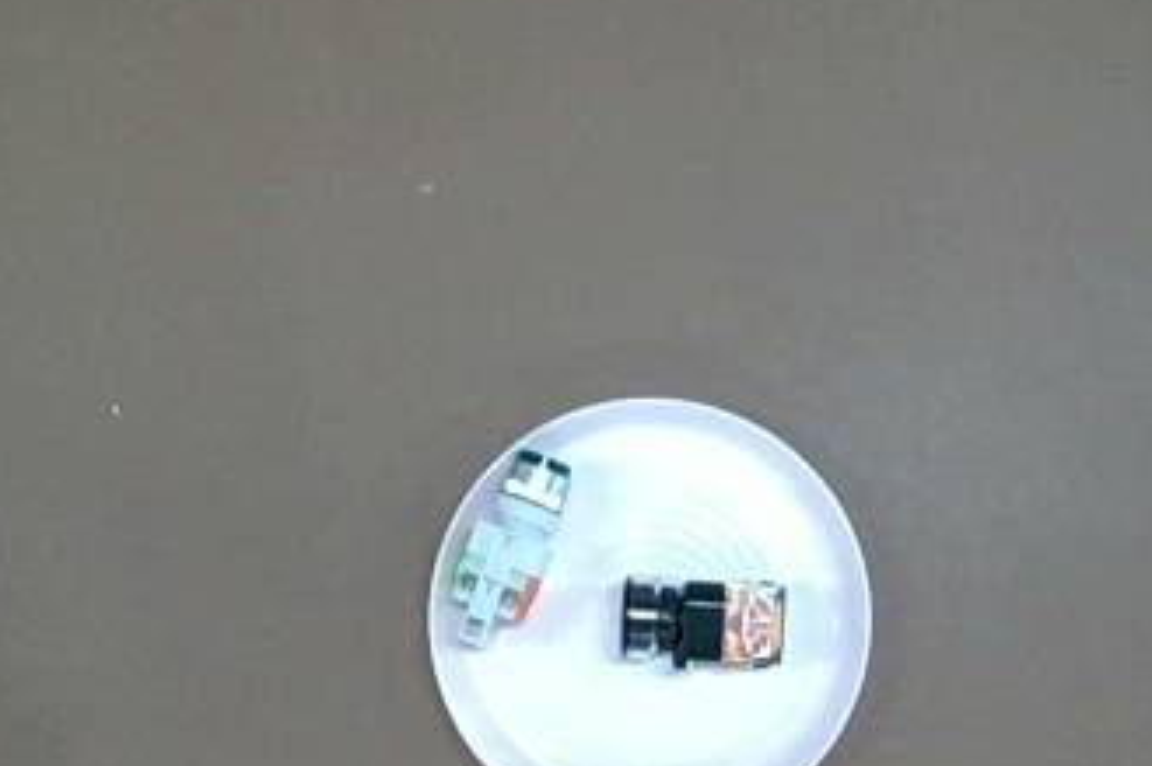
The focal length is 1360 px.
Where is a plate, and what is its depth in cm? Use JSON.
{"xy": [646, 753], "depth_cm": 58.0}
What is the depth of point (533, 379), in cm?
58.8
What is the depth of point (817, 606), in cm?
57.5
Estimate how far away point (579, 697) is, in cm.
58.1
